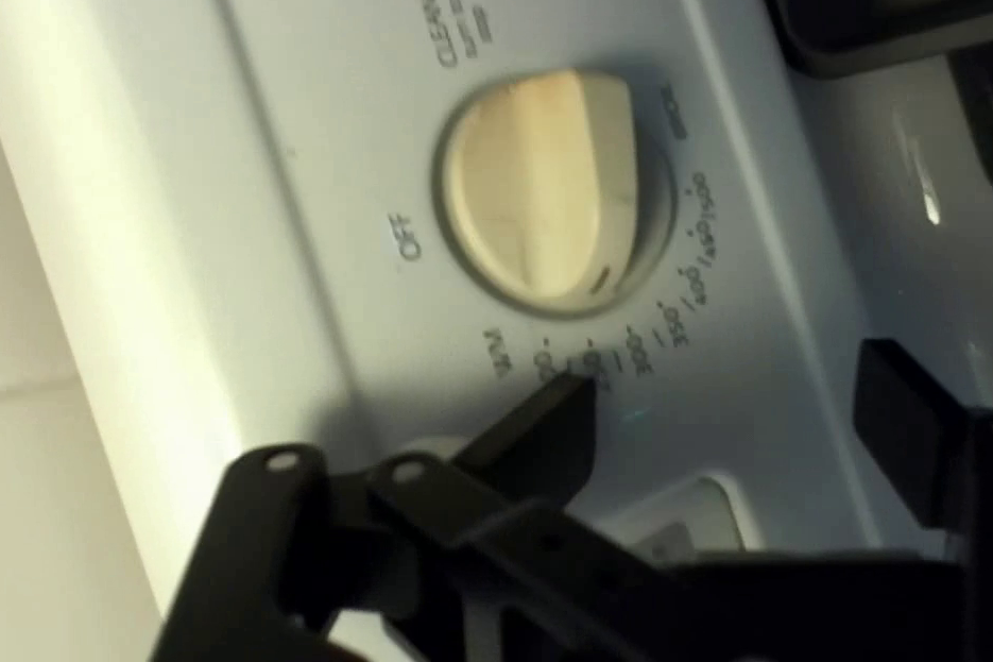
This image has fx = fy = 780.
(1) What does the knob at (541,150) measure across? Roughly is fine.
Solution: Maybe 4cm.
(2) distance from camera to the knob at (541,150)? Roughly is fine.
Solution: Close to 15cm.
